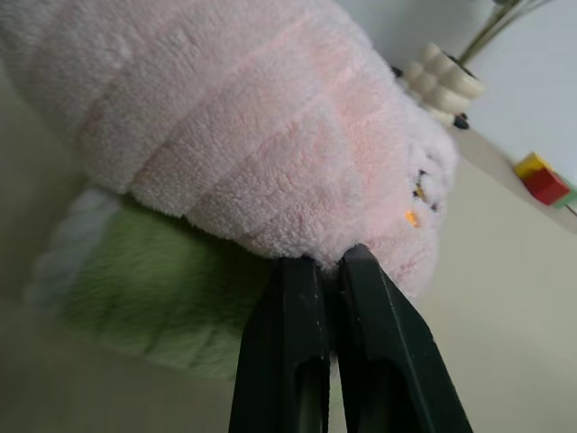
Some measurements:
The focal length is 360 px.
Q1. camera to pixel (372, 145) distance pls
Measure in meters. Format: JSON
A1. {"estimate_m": 0.090}

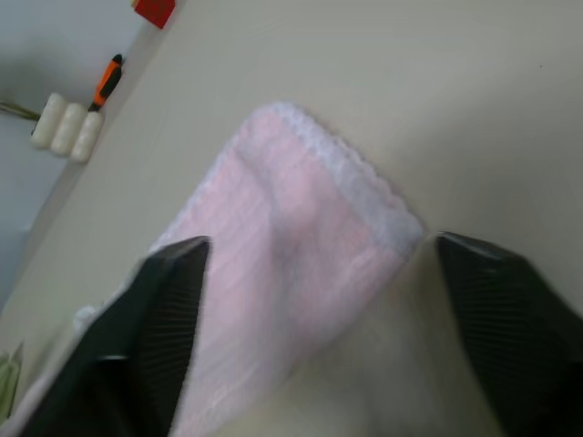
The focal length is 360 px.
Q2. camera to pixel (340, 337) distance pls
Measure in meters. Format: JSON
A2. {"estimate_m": 0.110}

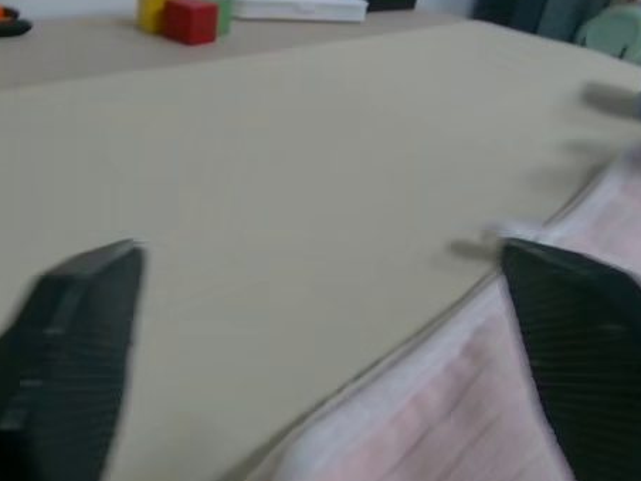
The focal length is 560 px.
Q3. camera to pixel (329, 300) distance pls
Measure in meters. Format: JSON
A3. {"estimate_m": 0.229}

